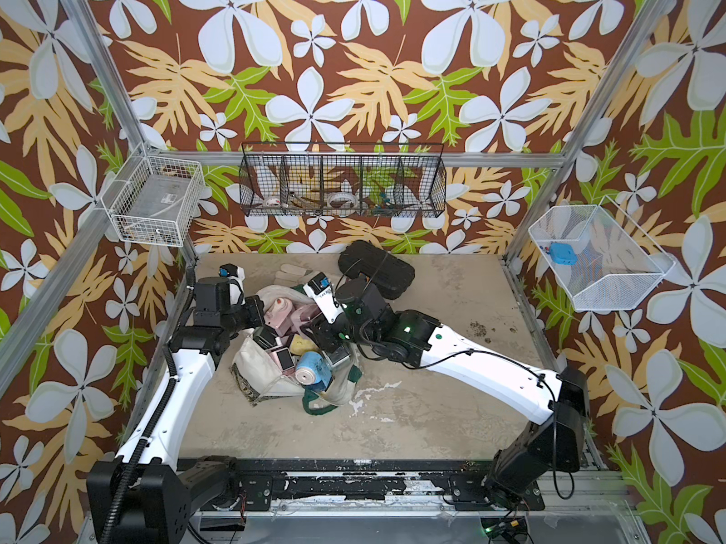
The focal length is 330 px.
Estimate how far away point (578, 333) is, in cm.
92.1
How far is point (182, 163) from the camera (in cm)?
93.3
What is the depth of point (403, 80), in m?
0.809
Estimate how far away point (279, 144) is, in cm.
93.0
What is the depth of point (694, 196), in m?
0.617
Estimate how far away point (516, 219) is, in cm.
114.6
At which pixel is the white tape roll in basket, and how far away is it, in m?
(350, 199), 0.996 m
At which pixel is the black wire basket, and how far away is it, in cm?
(284, 178), 98.5 cm
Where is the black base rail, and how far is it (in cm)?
(254, 486), 76.3 cm
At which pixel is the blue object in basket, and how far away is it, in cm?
(562, 253), 87.6 cm
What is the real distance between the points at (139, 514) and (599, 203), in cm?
112.4
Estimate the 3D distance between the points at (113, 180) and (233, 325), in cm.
50.5
